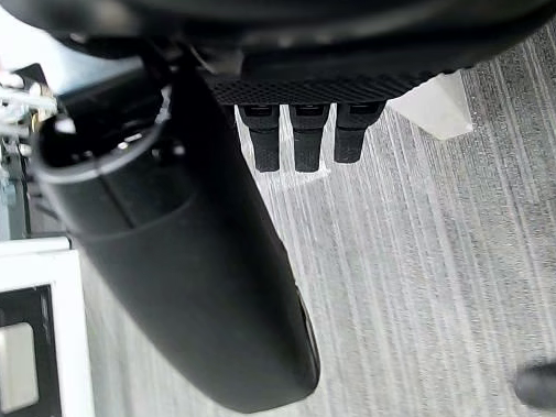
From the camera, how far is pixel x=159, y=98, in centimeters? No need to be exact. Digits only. 5
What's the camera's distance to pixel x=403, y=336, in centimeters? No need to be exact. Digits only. 63
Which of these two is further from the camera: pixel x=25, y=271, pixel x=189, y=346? pixel x=25, y=271
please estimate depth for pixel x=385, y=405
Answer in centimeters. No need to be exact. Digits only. 66
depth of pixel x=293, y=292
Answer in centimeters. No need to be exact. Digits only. 7
